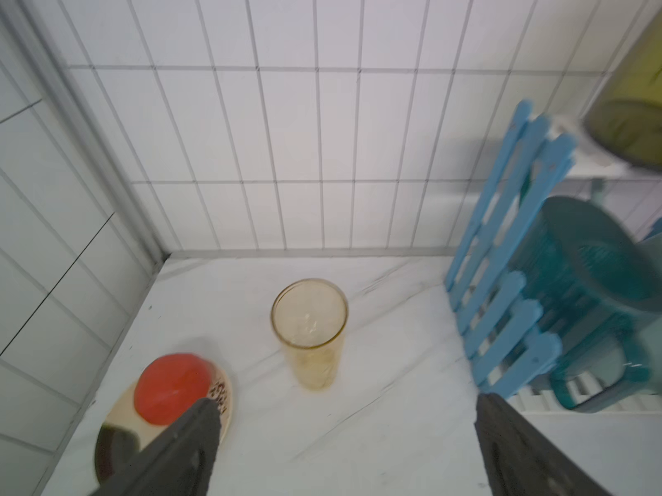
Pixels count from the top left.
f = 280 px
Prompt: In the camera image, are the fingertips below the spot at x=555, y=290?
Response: yes

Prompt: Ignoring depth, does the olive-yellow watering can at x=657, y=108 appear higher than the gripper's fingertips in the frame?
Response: yes

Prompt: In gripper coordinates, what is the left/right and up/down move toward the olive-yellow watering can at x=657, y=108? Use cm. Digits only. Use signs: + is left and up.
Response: [-28.7, 8.1]

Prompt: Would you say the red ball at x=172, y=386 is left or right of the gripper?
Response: left

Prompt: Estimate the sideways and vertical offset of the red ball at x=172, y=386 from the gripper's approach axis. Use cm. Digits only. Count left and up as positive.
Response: [18.4, -18.8]

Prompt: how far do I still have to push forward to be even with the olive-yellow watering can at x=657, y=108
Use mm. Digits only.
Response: 209

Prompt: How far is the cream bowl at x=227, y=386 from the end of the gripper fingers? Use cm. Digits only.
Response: 33.7

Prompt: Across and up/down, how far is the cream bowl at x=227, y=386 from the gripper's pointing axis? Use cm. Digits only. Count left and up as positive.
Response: [14.1, -23.7]

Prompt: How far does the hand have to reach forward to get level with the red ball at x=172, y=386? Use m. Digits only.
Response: 0.155

